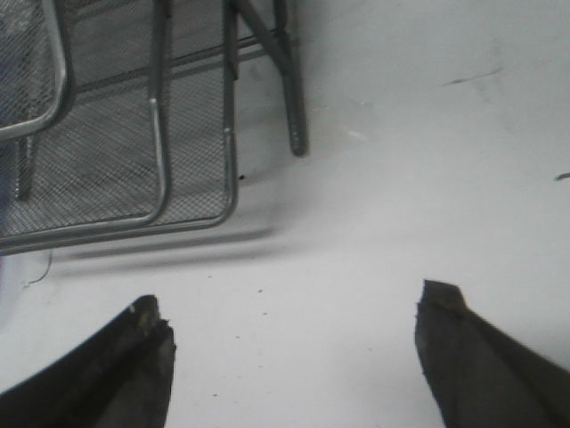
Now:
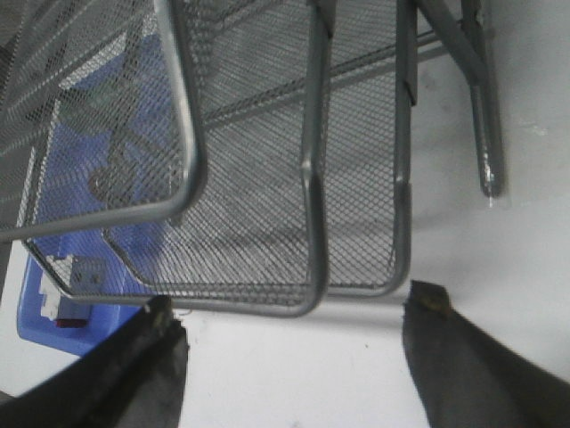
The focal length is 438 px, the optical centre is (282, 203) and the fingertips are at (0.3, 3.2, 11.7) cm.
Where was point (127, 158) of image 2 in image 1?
out of view
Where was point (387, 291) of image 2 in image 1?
[223, 219]
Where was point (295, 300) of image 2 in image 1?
[146, 212]
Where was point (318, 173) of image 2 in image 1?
[162, 105]
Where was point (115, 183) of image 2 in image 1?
out of view
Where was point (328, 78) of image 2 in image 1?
[168, 54]
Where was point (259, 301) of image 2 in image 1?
[115, 218]
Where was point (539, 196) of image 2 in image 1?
[327, 154]
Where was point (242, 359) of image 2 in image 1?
[98, 310]
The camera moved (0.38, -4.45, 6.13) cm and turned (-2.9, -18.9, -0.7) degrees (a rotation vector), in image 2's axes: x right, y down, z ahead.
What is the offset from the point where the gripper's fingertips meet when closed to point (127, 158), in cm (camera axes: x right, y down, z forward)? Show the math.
Same point in image 1: out of view, so can't triangulate
Depth by eye ≈ 16.1 cm
Right of the camera = (x - centre x) * depth / focal length = (127 - 282) * 16.1 / 438 = -5.7 cm
Down from the camera = (y - centre y) * depth / focal length = (158 - 203) * 16.1 / 438 = -1.7 cm
Offset = (right, down, depth) - fingertips = (-5.7, -1.7, 16.1) - (0.3, 3.2, 11.7) = (-6.0, -4.9, 4.4) cm
Between the fingers? no
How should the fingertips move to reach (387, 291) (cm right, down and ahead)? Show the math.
Same point in image 1: (223, 219)
Lens distortion: small
Corrected for the turn = (223, 219) rotated by (2.9, 18.9, 0.7) degrees = (369, 197)
Disparity in y = 197 - 291 = -94 px
Pixels from centre = 197 - 203 = -6 px
Depth = (focal length * move down - pixels from centre * move ahead) / disparity = (438 * (-4.45) - (-6) * 6.13) / (-94) = (-1949.1 - (-36.78)) / (-94) = -1912.32 / (-94) = 20.3 cm
Right of the camera = (x - centre x) * depth / focal length = (387 - 282) * 20.3 / 438 = 4.9 cm
Down from the camera = (y - centre y) * depth / focal length = (291 - 203) * 20.3 / 438 = 4.1 cm
Offset = (right, down, depth) - fingertips = (4.9, 4.1, 20.3) - (0.3, 3.2, 11.7) = (4.6, 0.9, 8.6) cm
Between the fingers? no
